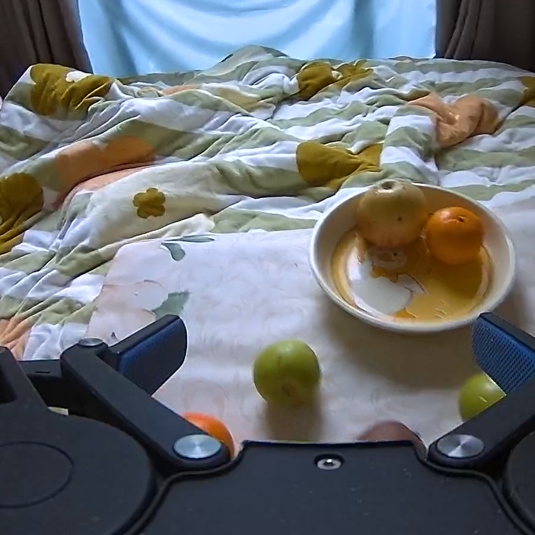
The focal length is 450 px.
Width across the orange at (452,232), please. [cm] No need to be exact. 5 centimetres
In this image, is the yellow pear-like fruit at (393,211) narrower than 10 centimetres? Yes
Could you tell me how far apart the orange at (452,232) and the yellow pear-like fruit at (393,211) really are, in cm? No need to be exact. 6 centimetres
